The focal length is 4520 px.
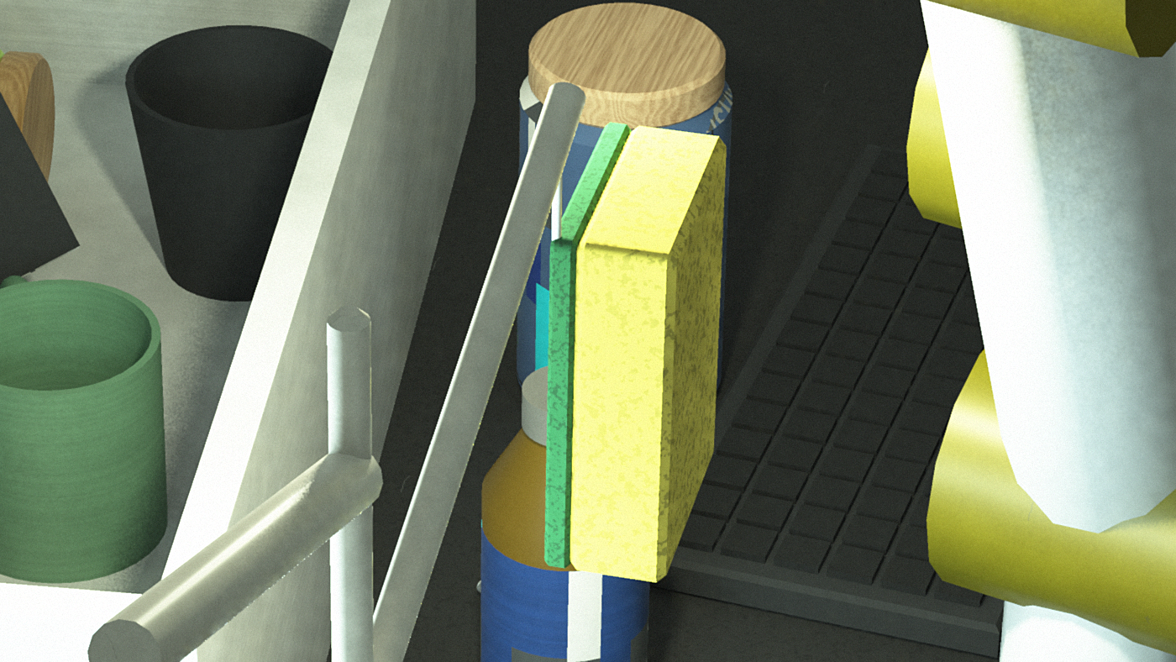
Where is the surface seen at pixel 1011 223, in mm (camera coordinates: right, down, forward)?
(111, -28, 1179)

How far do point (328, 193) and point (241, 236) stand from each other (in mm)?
240

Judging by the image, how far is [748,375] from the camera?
165.4 cm

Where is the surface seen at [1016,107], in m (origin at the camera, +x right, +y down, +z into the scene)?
(0.108, -0.056, 1.135)

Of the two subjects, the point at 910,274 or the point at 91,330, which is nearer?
the point at 91,330

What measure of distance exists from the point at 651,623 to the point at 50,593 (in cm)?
33.0

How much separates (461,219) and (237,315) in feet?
0.371

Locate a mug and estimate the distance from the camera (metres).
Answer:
(81, 438), 1.525 metres

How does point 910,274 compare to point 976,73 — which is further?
point 910,274

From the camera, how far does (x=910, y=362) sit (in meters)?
1.657

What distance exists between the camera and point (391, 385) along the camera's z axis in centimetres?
164.7

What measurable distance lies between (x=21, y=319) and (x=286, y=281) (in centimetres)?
19.8

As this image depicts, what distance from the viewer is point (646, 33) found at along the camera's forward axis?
1.604 meters

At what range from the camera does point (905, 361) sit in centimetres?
165.8

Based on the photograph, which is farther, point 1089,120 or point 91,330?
point 91,330

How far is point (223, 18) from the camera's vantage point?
182.6 cm

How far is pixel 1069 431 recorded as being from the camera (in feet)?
4.102

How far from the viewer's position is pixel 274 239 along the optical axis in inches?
56.28
